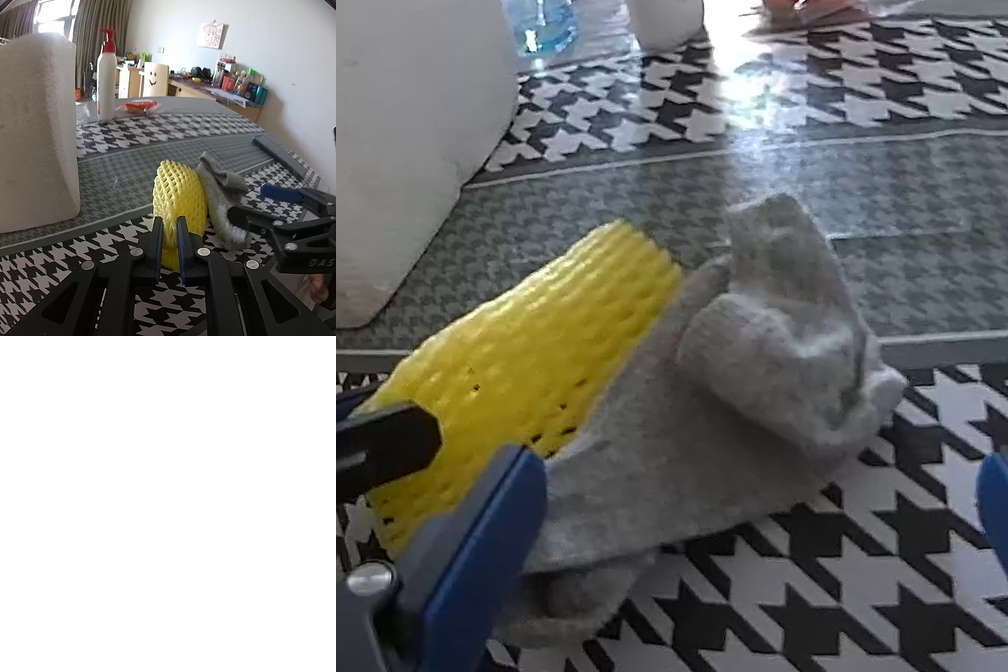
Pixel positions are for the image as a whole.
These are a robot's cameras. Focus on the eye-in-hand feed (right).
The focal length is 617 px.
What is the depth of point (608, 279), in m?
0.165
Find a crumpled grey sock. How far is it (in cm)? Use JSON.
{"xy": [751, 365], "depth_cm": 12.2}
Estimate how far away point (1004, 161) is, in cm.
21.6
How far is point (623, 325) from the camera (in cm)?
15.8
